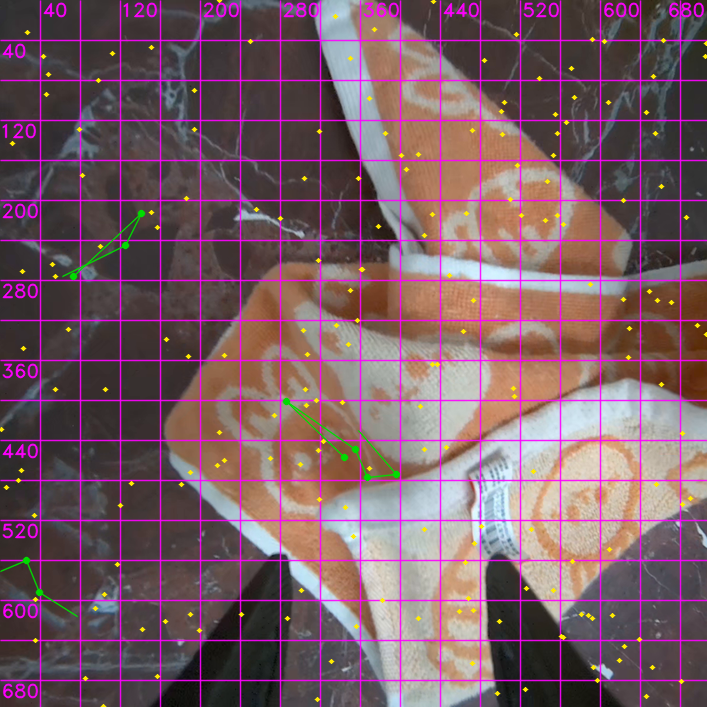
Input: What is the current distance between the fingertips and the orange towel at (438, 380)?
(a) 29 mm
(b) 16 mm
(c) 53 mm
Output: c
